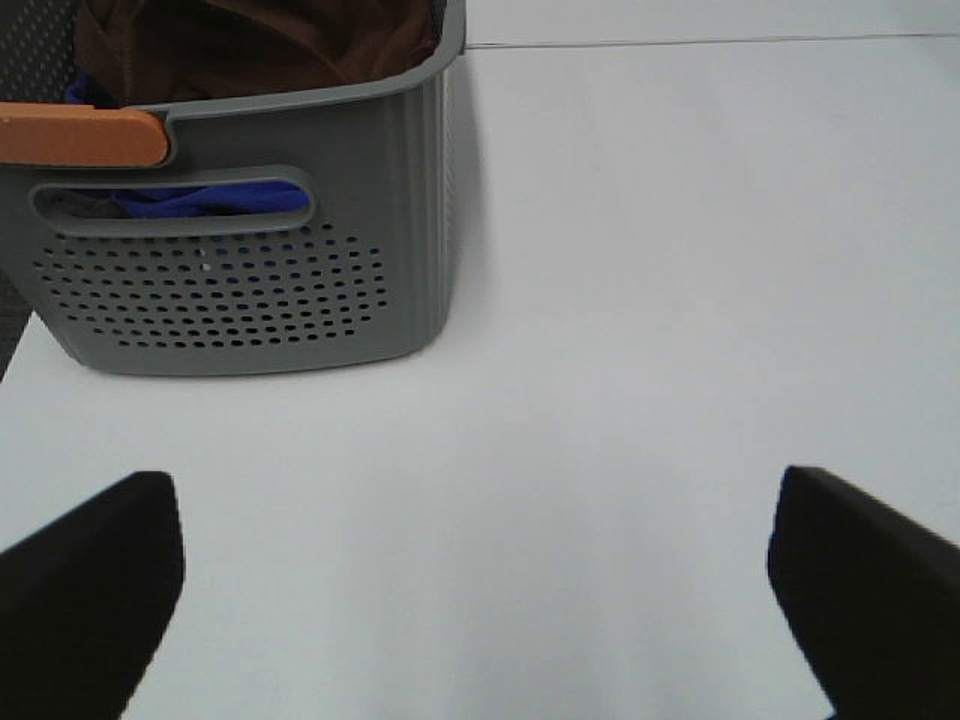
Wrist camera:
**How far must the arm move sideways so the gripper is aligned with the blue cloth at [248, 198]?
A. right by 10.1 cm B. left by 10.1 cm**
B

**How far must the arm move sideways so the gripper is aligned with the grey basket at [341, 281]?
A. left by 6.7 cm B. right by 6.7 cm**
A

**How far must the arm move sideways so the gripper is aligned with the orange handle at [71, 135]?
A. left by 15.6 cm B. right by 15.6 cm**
A

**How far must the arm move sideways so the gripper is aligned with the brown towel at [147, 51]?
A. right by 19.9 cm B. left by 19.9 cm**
B

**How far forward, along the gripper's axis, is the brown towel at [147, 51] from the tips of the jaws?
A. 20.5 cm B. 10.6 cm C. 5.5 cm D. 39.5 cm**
D

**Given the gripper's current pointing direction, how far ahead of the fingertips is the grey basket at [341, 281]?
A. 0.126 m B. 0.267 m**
B

